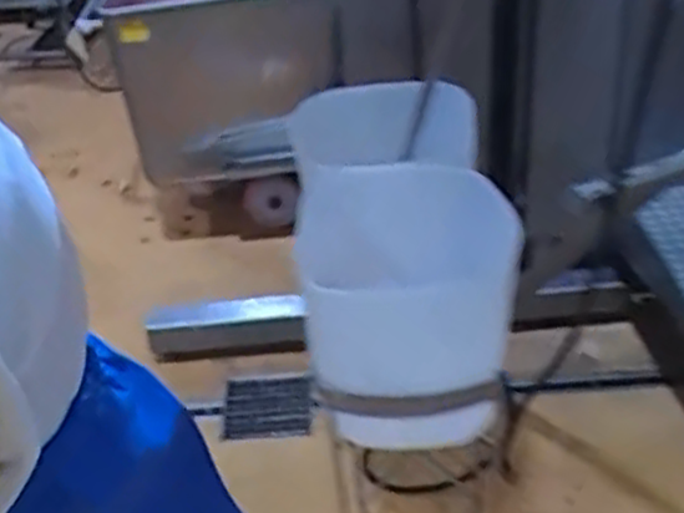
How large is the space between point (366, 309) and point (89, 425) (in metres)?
0.730

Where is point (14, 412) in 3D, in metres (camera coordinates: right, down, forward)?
(-0.104, 0.050, 0.288)

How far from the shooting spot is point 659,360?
1935 mm

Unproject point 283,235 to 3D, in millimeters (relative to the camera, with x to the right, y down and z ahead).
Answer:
(-162, -57, 2513)

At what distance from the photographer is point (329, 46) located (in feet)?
6.455

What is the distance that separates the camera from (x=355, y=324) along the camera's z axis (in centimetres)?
108.8

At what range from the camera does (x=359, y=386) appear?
1109mm

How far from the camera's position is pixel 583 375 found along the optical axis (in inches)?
79.86

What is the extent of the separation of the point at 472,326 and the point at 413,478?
0.767 m

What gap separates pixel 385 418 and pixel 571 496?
28.54 inches

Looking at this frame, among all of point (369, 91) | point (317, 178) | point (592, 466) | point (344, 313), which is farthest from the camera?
point (592, 466)

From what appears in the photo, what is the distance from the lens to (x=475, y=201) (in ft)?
3.791

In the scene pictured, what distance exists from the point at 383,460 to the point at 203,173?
3.009ft

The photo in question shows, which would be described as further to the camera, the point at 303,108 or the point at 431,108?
the point at 303,108

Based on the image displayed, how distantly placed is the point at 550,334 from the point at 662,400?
291 mm

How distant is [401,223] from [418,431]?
262mm

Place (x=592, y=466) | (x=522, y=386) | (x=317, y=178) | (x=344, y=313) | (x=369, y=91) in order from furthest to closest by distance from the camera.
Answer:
(x=522, y=386) → (x=592, y=466) → (x=369, y=91) → (x=317, y=178) → (x=344, y=313)

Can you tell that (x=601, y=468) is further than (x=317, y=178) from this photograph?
Yes

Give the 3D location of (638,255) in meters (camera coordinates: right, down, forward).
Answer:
(0.587, -0.001, 1.801)

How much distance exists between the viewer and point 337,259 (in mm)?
1160

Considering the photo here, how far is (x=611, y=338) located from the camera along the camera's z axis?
2021mm

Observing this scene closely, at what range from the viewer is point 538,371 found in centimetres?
207.6
